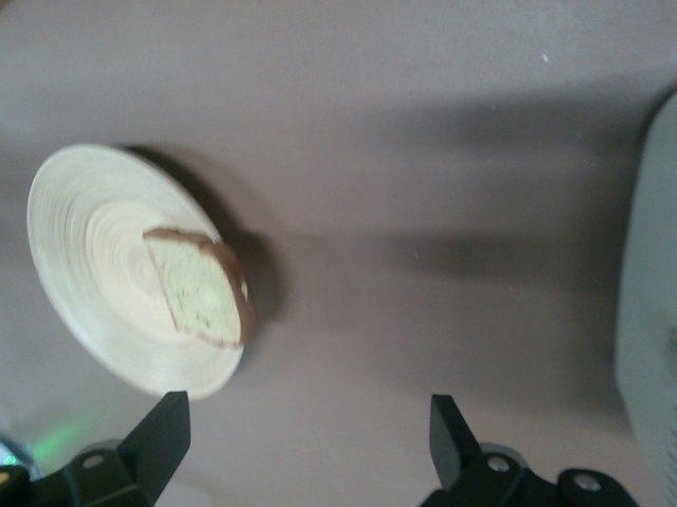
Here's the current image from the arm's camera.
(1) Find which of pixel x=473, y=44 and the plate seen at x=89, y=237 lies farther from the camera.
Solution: the plate seen at x=89, y=237
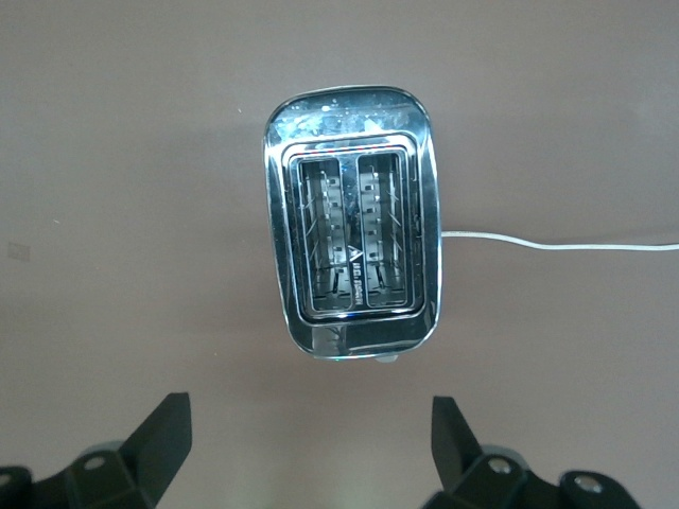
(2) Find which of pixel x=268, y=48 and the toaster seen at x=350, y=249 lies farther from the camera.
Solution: pixel x=268, y=48
